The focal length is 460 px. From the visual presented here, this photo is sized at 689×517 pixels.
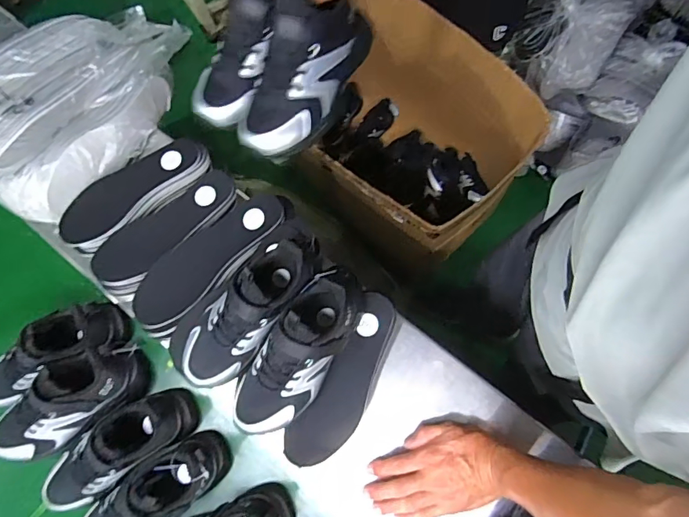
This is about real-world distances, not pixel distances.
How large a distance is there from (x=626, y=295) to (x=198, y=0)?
1.40 meters

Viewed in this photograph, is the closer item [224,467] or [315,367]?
[315,367]

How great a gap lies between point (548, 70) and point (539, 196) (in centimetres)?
34.6

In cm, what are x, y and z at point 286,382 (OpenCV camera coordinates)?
(-6.4, 13.7, 51.3)

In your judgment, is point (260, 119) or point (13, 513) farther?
point (13, 513)

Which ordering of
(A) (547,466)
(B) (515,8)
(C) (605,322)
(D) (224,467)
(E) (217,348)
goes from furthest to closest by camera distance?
(B) (515,8) → (D) (224,467) → (E) (217,348) → (A) (547,466) → (C) (605,322)

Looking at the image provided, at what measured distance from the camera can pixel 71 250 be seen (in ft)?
2.17

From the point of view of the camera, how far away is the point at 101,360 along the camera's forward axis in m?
0.58

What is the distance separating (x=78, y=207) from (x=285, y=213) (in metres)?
0.30

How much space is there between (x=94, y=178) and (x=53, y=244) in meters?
0.12

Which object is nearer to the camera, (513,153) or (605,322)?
(605,322)

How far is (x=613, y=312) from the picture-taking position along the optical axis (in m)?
0.35

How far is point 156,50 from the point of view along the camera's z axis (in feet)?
2.25

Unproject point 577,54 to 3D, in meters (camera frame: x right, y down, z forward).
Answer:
(0.543, -0.474, 1.078)

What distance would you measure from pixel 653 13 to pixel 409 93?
71.9 cm

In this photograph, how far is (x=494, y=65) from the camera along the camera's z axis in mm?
1025

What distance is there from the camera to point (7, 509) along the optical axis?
61.8 cm

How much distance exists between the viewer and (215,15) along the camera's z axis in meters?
1.38

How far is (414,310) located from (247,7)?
89.4cm

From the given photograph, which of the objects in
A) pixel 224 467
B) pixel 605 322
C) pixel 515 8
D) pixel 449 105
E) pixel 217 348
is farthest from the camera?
pixel 449 105

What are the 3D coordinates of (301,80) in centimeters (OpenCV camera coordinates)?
(-4.3, -17.8, 46.4)

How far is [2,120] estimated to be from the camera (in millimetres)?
555

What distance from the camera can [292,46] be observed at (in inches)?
17.53
